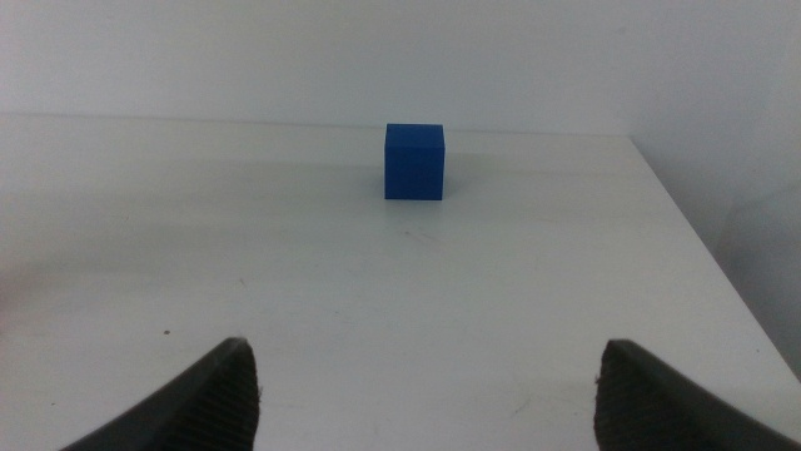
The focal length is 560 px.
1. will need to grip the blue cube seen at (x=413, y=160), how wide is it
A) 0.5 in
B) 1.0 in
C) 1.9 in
C)
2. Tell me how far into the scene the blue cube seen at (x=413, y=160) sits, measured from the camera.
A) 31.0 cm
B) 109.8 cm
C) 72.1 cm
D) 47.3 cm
D)
